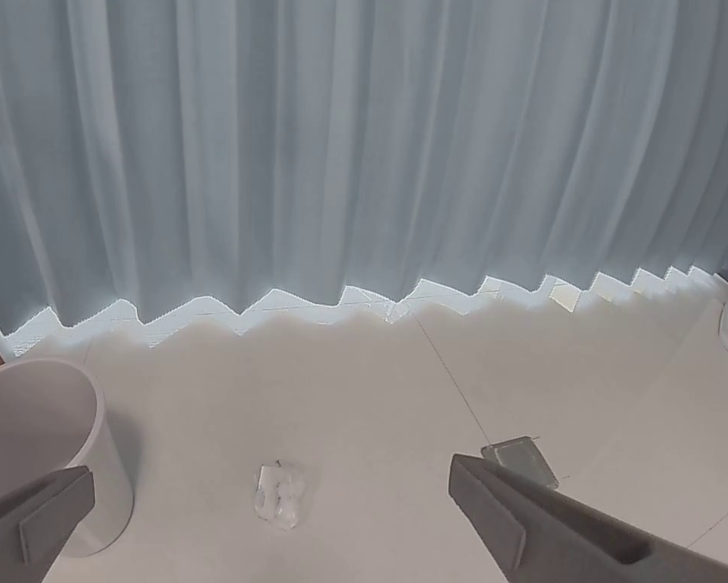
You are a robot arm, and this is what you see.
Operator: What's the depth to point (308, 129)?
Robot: 70.7 centimeters or so.
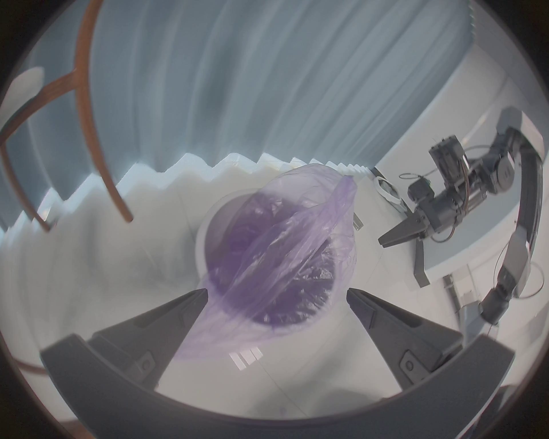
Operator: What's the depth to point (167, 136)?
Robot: 34.2 centimeters or so.
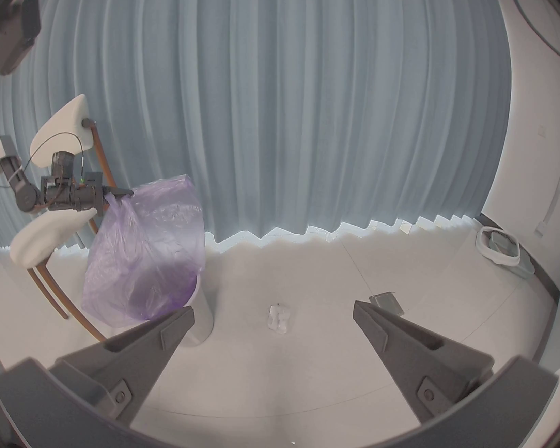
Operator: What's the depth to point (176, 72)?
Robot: 47.7 centimeters or so.
